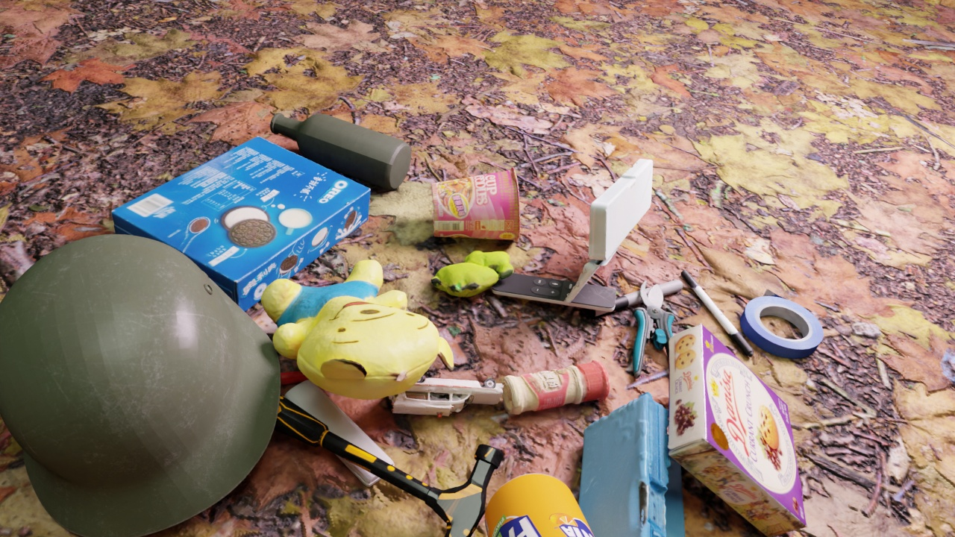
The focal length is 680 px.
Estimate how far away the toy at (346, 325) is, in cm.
66.5
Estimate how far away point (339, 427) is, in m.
0.642
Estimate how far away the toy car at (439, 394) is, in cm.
67.9
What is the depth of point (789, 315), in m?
0.826
